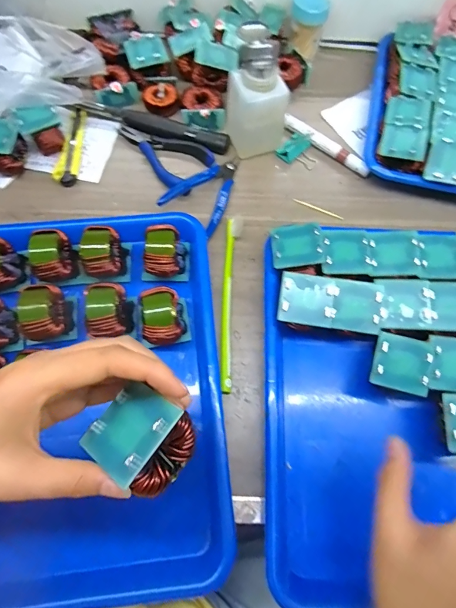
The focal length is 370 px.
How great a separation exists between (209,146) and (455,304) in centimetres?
31.8

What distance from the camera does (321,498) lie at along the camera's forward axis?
0.313 metres

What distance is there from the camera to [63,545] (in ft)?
1.021

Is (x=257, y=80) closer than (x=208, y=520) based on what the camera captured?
No

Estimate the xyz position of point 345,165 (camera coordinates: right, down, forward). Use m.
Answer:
(0.142, -0.168, 0.446)

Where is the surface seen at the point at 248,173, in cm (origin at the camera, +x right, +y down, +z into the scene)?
(2.5, -15.7, 44.2)

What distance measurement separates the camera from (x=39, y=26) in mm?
437

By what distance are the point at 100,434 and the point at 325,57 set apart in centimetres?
56.9

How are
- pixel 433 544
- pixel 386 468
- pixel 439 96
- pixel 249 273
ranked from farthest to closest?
pixel 439 96 > pixel 249 273 > pixel 386 468 > pixel 433 544

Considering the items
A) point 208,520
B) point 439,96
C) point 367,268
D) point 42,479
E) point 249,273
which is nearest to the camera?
point 42,479

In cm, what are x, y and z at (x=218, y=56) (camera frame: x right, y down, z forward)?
(-1.2, -29.9, 44.4)

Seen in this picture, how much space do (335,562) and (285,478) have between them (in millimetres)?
69

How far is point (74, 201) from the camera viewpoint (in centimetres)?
42.1

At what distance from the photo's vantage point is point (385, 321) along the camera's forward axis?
330 millimetres

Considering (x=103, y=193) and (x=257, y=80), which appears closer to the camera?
(x=257, y=80)

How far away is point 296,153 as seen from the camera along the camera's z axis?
0.444 metres

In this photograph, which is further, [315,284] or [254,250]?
[254,250]

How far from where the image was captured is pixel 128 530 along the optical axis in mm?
315

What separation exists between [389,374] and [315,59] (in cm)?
45.8

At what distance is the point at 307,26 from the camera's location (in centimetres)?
47.0

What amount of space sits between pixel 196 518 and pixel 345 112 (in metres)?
0.492

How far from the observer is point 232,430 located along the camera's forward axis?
338 millimetres

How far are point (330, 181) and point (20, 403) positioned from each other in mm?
410
